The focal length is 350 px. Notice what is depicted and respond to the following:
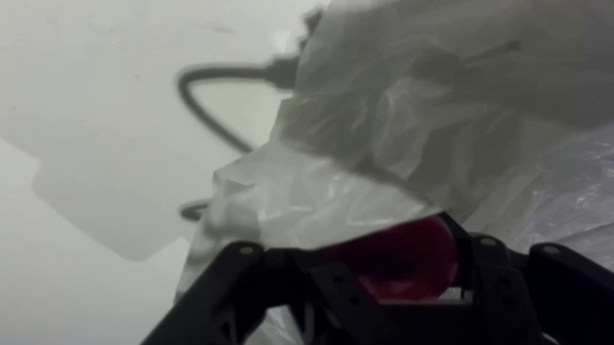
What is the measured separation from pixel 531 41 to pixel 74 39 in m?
0.203

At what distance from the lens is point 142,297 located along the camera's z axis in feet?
0.838

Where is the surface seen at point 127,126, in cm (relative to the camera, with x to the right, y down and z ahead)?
(-9.6, -2.6, 18.7)

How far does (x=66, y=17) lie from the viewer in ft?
0.539

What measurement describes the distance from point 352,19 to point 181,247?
17.0 cm

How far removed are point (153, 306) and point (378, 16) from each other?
24.5cm

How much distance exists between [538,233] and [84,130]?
0.243 m

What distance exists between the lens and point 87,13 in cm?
16.2

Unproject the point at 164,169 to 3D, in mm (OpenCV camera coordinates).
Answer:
(-81, -3, 197)

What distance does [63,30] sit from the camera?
16.7 centimetres

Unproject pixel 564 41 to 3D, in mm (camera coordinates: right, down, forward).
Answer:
(101, -53, 139)

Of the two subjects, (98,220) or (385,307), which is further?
(98,220)

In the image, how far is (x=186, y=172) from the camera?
0.196m

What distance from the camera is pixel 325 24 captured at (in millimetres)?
146

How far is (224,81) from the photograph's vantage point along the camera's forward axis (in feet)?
0.551

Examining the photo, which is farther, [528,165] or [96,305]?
[96,305]

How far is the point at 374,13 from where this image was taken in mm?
139

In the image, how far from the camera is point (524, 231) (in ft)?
0.573

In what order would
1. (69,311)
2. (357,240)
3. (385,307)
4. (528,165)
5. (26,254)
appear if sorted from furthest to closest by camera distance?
(69,311) → (26,254) → (528,165) → (357,240) → (385,307)

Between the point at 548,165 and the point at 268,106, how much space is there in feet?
0.423

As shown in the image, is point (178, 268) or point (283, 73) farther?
point (178, 268)

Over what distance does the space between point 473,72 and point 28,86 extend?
0.715ft

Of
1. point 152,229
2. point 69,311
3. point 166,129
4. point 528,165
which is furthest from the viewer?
point 69,311
